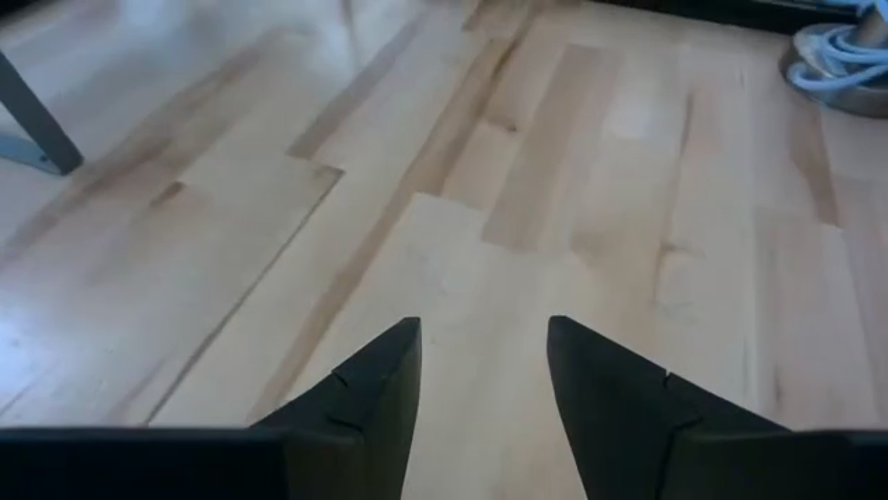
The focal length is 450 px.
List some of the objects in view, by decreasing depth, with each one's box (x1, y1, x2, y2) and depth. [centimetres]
round metal base: [780, 24, 888, 118]; 30.9 cm
blue cable: [788, 0, 888, 92]; 30.0 cm
gray metal leg: [0, 53, 83, 175]; 24.4 cm

